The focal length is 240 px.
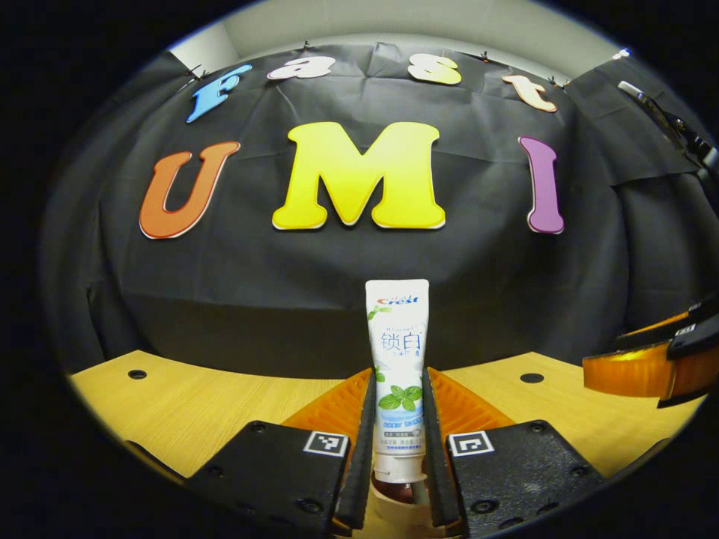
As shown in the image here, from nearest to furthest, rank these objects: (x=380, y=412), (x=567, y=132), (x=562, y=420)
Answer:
(x=380, y=412)
(x=562, y=420)
(x=567, y=132)

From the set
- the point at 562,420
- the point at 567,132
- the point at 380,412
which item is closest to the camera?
the point at 380,412

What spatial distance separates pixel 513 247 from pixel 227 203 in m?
0.64

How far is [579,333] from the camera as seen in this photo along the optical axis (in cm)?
43.3

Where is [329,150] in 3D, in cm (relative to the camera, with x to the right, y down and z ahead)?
(-7.7, -29.2, 46.1)

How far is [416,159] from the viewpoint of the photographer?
45.3 centimetres

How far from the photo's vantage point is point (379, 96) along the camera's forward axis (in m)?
0.48

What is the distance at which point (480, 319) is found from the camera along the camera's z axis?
0.45 meters

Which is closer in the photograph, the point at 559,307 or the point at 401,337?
the point at 401,337

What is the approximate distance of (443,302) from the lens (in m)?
0.44

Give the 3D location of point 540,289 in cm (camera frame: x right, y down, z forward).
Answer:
(42.3, 5.1, 44.7)

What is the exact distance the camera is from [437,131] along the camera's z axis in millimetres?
460

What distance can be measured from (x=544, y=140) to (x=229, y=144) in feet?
2.81

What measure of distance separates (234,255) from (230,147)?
32.9 cm

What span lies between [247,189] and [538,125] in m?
0.80

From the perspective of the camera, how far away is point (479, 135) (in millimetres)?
472

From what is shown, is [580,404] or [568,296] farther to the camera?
[568,296]

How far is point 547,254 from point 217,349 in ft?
2.55

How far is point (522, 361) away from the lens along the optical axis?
39.5 cm

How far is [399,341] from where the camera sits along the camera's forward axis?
12.3cm

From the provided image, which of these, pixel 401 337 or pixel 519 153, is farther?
pixel 519 153

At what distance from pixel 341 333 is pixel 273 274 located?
0.573 ft

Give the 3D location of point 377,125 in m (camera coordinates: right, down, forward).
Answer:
(0.023, -0.381, 0.466)
